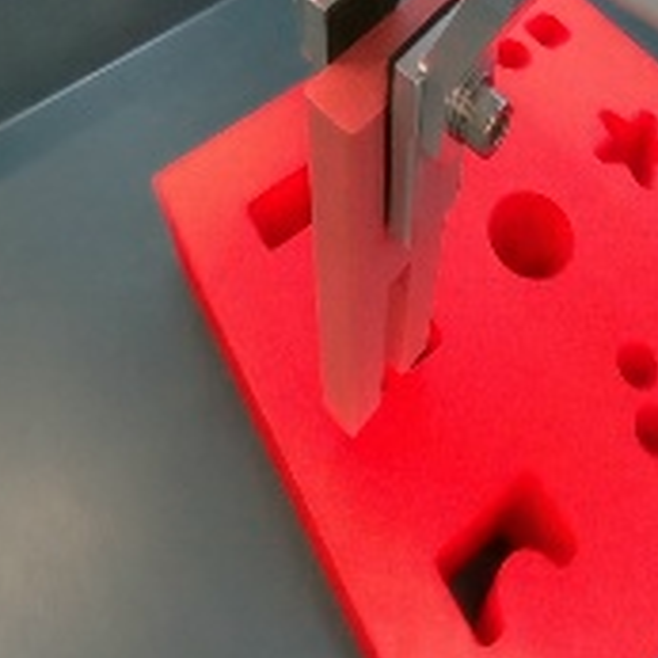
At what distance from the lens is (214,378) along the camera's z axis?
0.279 m

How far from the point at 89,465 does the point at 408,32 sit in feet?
0.673

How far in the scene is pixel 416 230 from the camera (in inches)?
5.87

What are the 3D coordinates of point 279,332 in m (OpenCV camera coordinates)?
(-0.019, 0.001, 0.228)

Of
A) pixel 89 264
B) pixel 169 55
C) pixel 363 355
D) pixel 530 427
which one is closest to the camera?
pixel 363 355

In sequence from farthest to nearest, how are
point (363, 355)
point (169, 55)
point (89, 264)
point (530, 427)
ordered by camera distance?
point (169, 55), point (89, 264), point (530, 427), point (363, 355)

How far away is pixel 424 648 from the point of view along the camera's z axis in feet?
0.588

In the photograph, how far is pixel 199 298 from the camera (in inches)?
10.95

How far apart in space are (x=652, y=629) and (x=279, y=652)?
0.129m

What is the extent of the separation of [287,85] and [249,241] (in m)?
0.142

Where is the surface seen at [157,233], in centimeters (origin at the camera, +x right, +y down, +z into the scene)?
(-9.0, -3.8, 31.7)

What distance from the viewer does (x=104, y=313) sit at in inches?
11.73

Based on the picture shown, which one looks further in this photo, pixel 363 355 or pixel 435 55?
pixel 363 355

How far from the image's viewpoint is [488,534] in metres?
0.223

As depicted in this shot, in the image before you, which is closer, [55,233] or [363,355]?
[363,355]

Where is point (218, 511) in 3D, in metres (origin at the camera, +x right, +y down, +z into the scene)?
(-0.046, 0.057, 0.253)

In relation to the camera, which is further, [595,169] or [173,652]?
[595,169]

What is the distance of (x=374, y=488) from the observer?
7.89 inches

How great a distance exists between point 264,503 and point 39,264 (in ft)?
0.523

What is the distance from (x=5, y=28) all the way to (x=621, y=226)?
0.332 metres

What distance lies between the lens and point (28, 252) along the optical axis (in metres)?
0.317

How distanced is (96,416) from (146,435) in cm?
2.5

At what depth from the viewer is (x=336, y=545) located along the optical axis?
19.4cm
